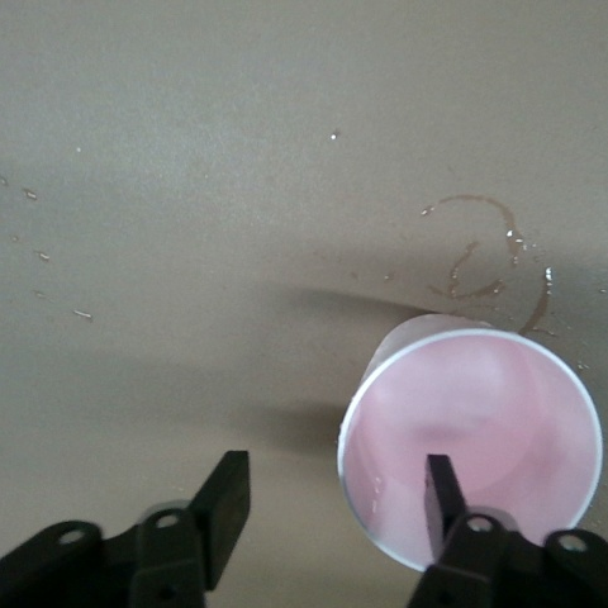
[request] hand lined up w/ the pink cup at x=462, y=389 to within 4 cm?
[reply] No.
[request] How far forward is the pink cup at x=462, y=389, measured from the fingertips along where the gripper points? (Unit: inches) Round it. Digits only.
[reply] 2
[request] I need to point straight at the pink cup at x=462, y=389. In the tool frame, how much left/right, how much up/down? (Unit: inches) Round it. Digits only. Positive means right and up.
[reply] (2, 1)
